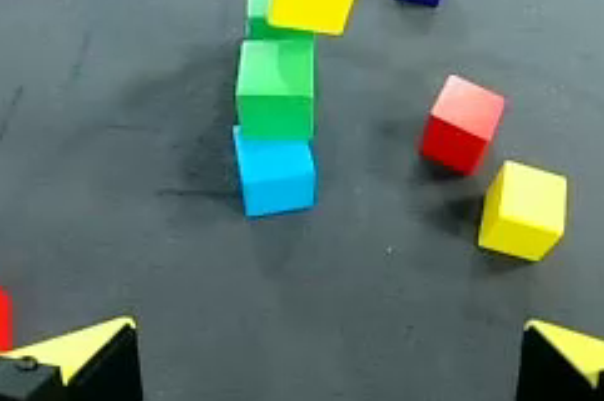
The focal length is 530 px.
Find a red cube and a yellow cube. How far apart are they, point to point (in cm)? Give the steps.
Red cube: pixel (462, 124), depth ~ 23.5 cm
Yellow cube: pixel (530, 199), depth ~ 21.4 cm
Gap in the image plane ~ 4.1 cm
Depth gap = 23.5 - 21.4 = 2.1 cm
Distance = sqrt(gap in the image plane**2 + depth gap**2) = sqrt(4.1**2 + 2.1**2) = 4.6 cm
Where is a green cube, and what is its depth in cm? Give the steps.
Location: (279, 63)
Edges: (274, 41), (274, 139)
Apparent span = 139 - 41 = 98 px
True span ~ 4.0 cm
Depth = focal length * true span / apparent span = 530 * 4.0 / 98 = 21.6 cm
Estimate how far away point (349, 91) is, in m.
0.283
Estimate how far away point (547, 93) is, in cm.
29.3
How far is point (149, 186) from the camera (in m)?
0.239
